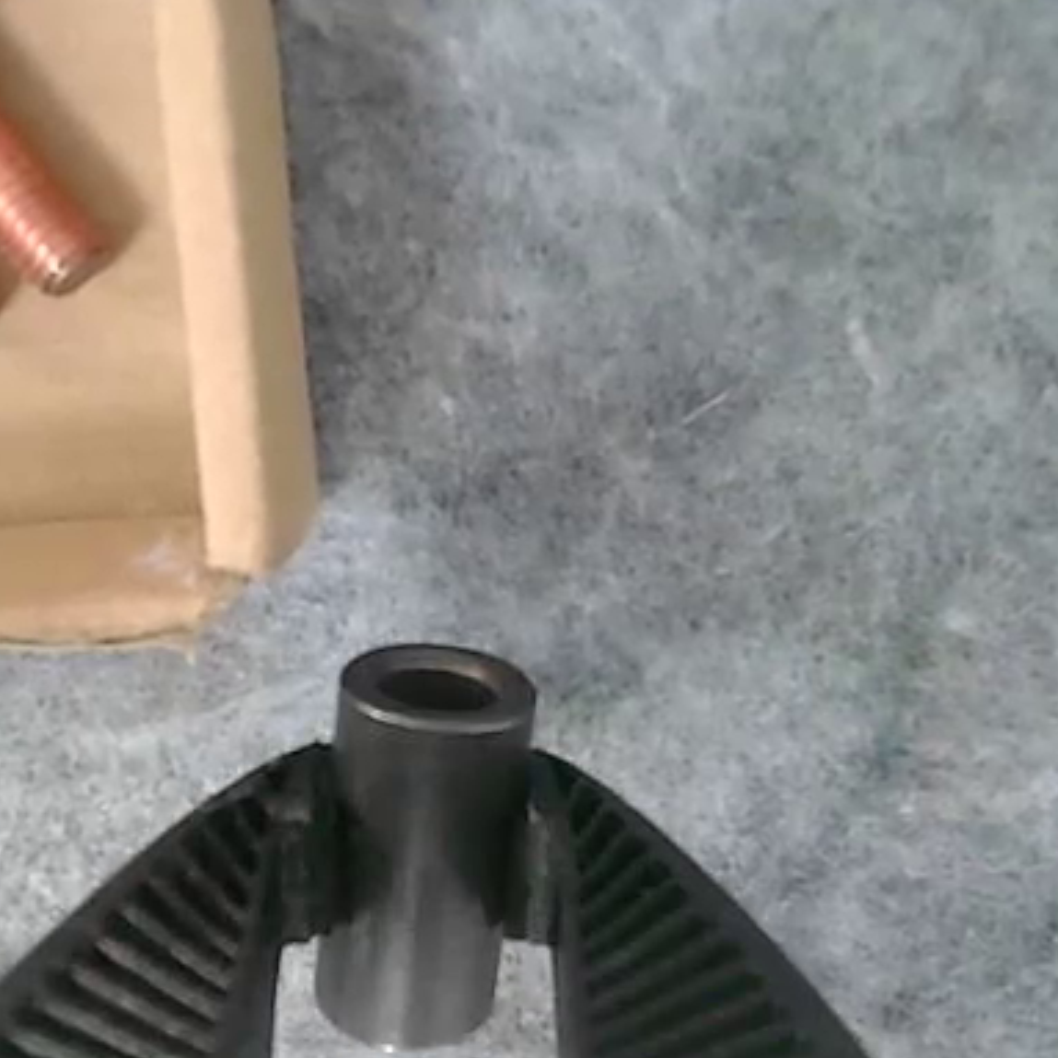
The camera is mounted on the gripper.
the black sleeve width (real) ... 0.7 inches.
